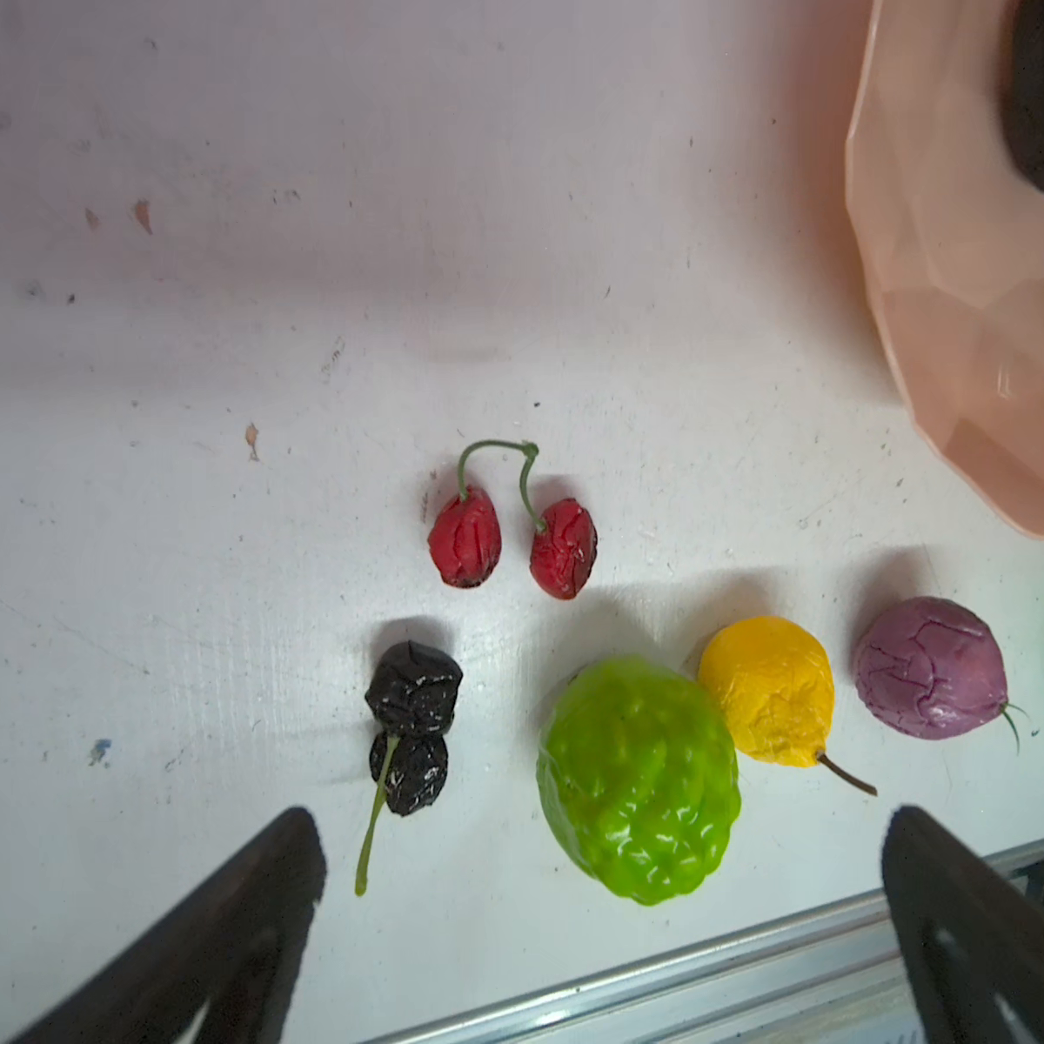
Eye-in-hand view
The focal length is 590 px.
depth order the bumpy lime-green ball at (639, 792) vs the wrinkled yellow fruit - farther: The wrinkled yellow fruit
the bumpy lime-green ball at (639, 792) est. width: 6.9 centimeters
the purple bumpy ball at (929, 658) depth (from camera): 24.8 centimeters
